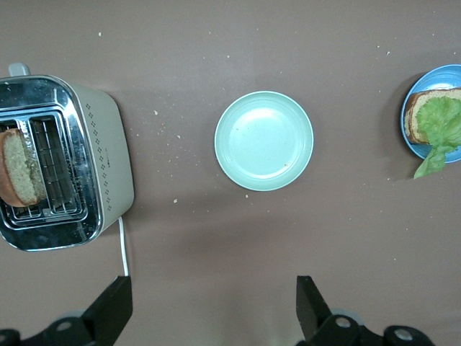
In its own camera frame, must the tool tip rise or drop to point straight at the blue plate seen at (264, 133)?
up
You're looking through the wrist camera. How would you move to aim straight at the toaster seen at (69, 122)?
left 21.4 cm and up 11.7 cm
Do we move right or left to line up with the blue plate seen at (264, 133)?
right
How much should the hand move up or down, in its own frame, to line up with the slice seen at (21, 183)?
up 3.5 cm
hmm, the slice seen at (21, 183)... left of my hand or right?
left
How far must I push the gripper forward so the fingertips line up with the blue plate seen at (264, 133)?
41.7 cm
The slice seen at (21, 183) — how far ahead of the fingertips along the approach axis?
20.4 cm
